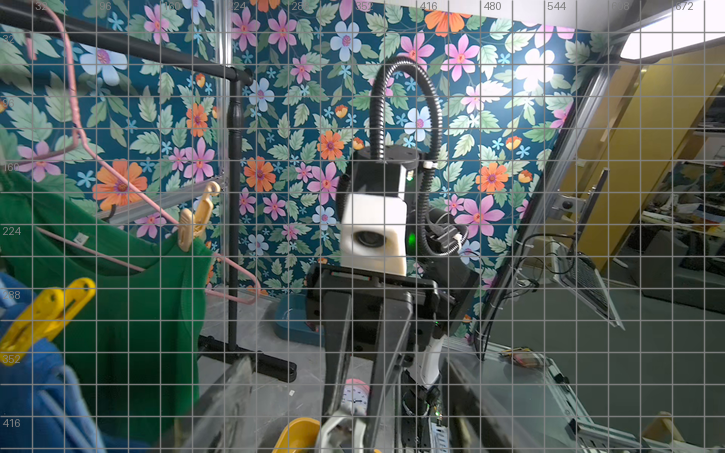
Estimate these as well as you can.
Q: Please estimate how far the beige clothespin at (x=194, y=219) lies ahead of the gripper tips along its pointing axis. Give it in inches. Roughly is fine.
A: The beige clothespin at (x=194, y=219): 7 inches.
